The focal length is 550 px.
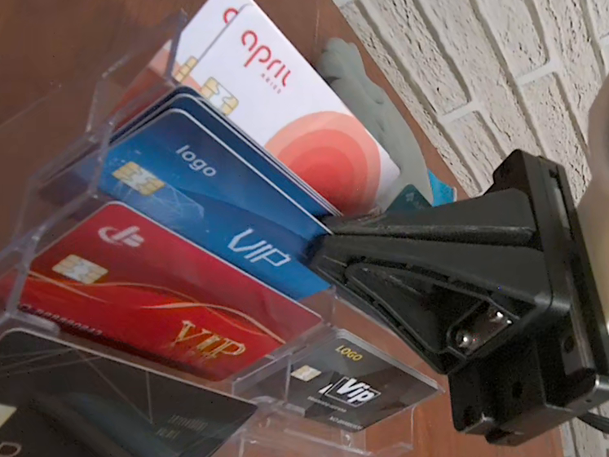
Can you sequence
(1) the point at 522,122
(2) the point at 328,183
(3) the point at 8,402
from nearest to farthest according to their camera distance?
(3) the point at 8,402 → (2) the point at 328,183 → (1) the point at 522,122

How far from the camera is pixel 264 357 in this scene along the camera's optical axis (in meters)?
0.224

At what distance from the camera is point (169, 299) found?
194mm

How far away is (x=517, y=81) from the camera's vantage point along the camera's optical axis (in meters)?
0.581

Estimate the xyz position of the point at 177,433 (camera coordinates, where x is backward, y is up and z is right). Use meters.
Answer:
(-0.207, -0.068, -0.042)

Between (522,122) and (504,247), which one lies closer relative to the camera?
(504,247)

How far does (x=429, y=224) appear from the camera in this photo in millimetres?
190

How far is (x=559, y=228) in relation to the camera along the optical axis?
19.3cm

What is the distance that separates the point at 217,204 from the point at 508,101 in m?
0.514

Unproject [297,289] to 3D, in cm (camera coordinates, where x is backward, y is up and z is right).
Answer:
(-20.2, -2.1, 0.0)

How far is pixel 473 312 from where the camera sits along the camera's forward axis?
0.199 m

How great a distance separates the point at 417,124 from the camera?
0.621 m

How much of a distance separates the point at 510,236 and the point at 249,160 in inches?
3.68

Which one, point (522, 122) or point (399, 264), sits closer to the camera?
point (399, 264)

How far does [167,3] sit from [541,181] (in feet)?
0.751

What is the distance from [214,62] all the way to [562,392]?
15.4 centimetres

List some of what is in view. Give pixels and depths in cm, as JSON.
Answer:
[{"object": "red circle", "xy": [311, 122], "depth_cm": 20.3}]

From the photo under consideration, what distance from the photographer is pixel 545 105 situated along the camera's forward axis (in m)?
0.601
